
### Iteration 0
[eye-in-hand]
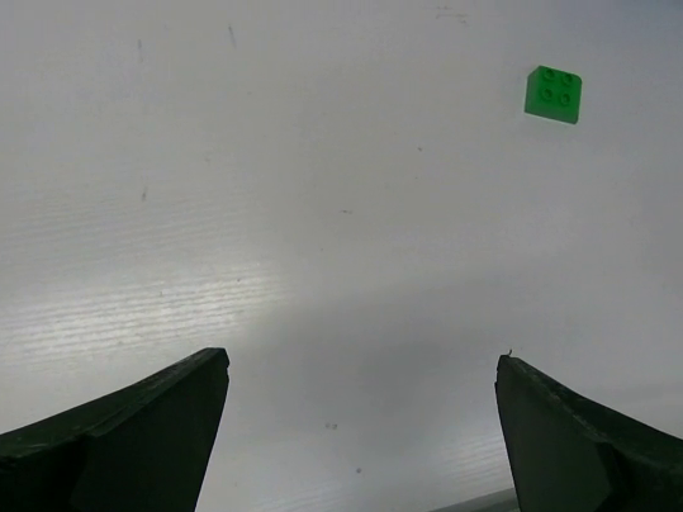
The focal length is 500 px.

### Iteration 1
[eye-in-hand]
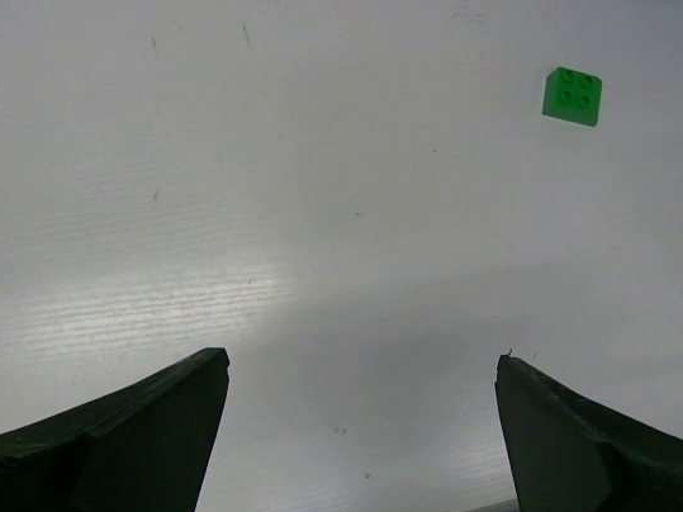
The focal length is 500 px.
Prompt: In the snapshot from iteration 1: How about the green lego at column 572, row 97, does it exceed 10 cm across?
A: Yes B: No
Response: B

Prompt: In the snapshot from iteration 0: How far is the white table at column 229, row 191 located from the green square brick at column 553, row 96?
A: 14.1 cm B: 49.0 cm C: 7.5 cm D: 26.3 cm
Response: D

